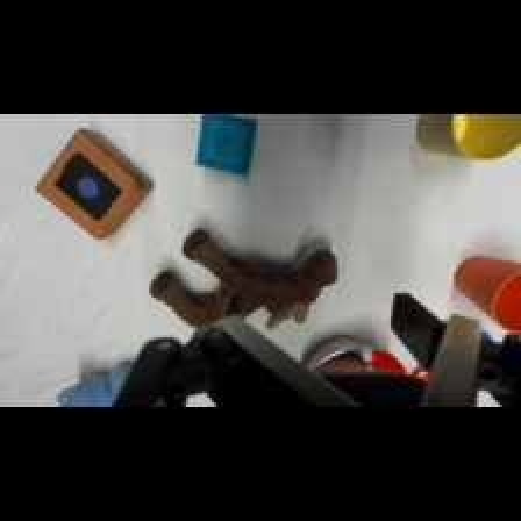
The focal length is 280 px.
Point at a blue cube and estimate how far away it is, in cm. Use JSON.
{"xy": [226, 145], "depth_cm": 29.6}
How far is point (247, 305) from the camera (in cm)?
34.5
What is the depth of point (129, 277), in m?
0.39
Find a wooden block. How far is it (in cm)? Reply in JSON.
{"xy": [94, 182], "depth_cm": 31.4}
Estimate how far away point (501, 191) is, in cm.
36.3
